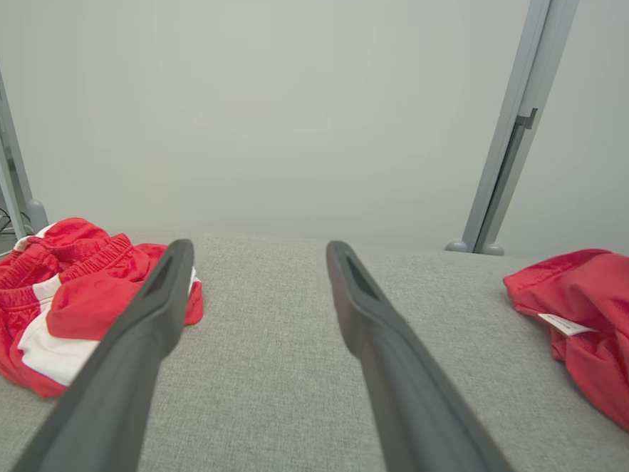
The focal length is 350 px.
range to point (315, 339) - 27.7 centimetres
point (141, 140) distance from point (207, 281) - 48.4 centimetres
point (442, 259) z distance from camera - 42.8 centimetres
